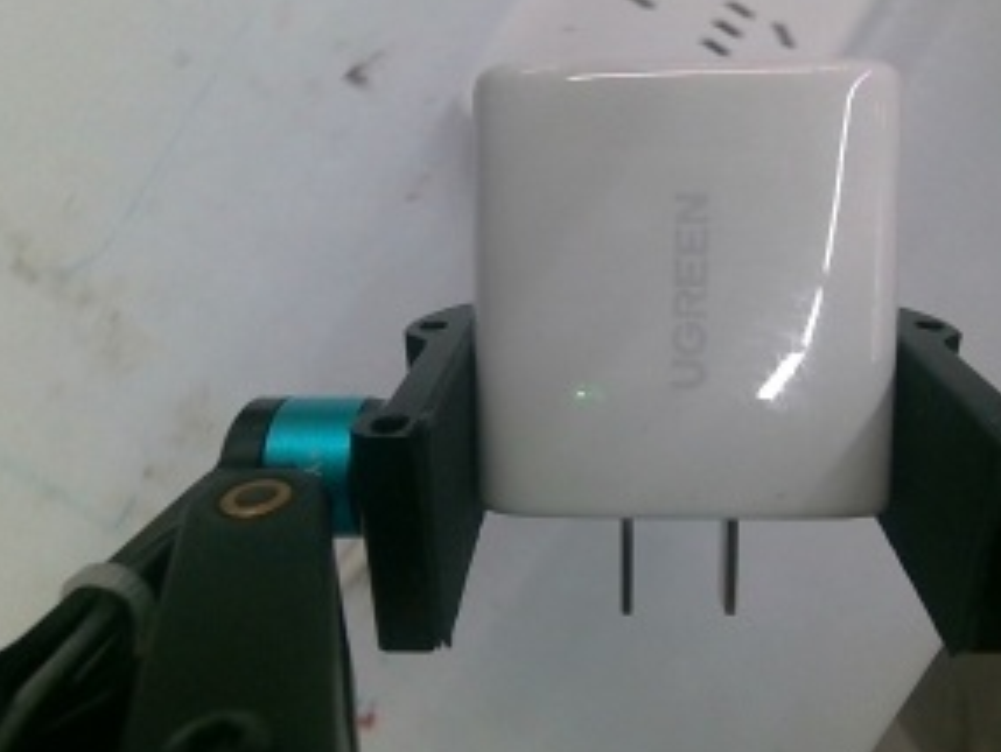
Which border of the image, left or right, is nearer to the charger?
Right.

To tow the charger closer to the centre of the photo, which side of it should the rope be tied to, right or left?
Left.

